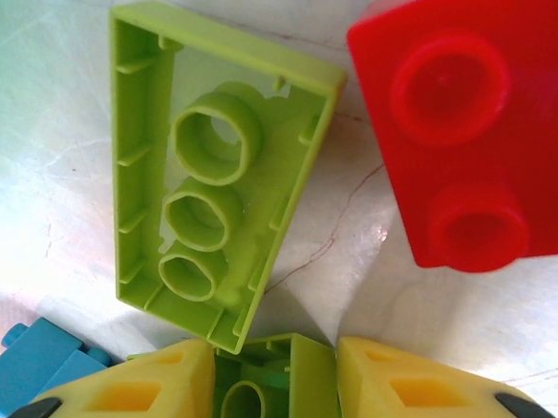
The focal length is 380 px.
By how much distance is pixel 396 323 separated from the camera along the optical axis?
0.084 metres

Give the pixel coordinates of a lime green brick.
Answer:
(253, 405)

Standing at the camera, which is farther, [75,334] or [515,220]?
[75,334]

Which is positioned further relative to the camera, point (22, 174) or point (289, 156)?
point (22, 174)

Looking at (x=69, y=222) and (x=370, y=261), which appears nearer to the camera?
(x=370, y=261)

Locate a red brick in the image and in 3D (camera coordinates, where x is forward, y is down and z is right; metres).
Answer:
(473, 118), at (0.037, -0.009, 0.019)

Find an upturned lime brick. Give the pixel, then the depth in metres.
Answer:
(215, 214), 0.071 metres

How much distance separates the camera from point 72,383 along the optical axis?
66 mm

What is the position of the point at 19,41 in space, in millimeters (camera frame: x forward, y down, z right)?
(71, -33, -50)

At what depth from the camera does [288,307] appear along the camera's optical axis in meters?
0.091

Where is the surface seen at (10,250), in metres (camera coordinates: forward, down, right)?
(0.117, 0.013, -0.086)

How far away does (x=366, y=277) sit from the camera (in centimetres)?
7.9

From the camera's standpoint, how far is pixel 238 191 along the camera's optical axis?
68 millimetres

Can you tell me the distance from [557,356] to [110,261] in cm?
10.8

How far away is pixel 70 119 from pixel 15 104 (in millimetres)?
14

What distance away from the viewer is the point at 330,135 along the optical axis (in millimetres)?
63

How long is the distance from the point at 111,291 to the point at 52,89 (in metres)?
0.062

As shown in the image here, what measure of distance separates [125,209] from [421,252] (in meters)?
0.054

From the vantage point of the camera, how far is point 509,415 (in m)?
0.057

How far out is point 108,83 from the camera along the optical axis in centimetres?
7.1
